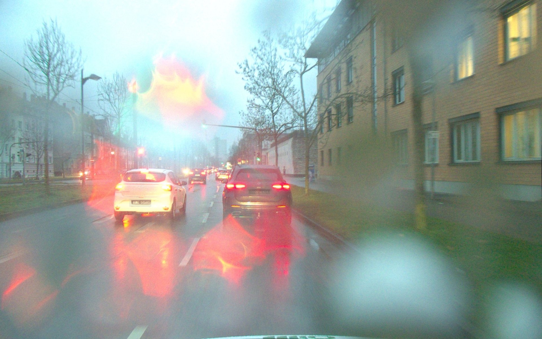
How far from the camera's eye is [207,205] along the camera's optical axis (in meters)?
11.1

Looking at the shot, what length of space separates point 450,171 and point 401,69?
26.9 feet

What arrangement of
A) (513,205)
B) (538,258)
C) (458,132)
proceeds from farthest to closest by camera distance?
(458,132) > (513,205) > (538,258)

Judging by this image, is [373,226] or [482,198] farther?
[482,198]

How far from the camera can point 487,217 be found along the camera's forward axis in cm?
1192

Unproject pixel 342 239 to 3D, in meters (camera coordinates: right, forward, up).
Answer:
(1.42, 9.69, -1.48)

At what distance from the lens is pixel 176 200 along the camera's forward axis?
509 inches

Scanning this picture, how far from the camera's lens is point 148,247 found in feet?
41.1

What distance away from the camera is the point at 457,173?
807 inches

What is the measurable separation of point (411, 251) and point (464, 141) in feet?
48.0

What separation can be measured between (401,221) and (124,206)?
291 inches

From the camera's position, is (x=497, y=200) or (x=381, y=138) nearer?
(x=497, y=200)

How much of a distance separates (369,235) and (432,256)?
235 centimetres

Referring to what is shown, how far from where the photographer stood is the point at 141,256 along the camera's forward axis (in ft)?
40.8

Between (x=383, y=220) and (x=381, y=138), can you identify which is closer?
(x=383, y=220)

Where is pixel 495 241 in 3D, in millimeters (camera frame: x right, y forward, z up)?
(3969, 8207, -1278)

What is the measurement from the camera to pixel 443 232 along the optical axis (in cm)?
919

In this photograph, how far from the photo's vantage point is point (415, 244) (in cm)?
818

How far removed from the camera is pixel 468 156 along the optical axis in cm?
2078

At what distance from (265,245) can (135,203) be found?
13.0 ft

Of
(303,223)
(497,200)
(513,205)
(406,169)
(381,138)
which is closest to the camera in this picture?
(303,223)

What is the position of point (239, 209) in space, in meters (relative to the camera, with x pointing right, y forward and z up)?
(-0.88, 11.19, -0.99)

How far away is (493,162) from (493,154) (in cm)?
31
